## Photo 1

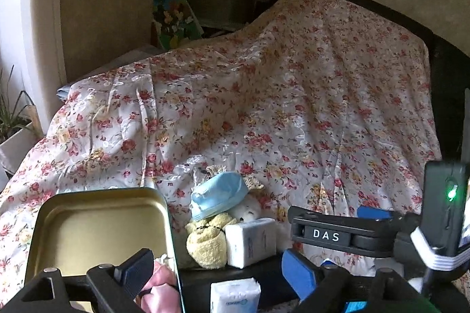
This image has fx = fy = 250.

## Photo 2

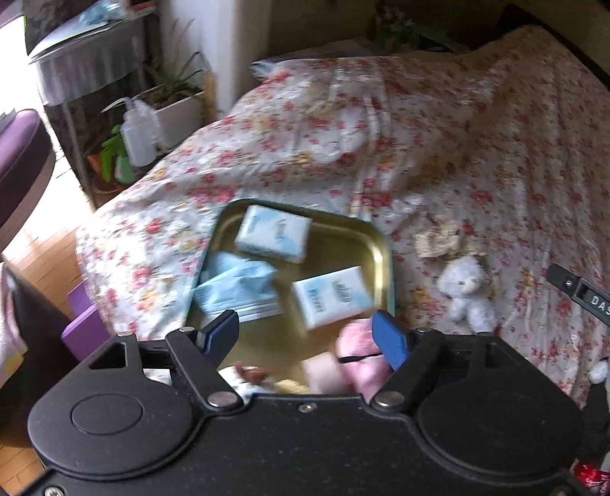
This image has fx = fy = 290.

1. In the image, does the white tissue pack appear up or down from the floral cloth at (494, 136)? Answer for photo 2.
Down.
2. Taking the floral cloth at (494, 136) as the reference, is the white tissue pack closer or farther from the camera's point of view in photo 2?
Closer.
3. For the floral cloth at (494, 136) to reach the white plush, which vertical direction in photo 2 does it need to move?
Down.
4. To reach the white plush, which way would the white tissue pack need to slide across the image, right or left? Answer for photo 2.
Right.
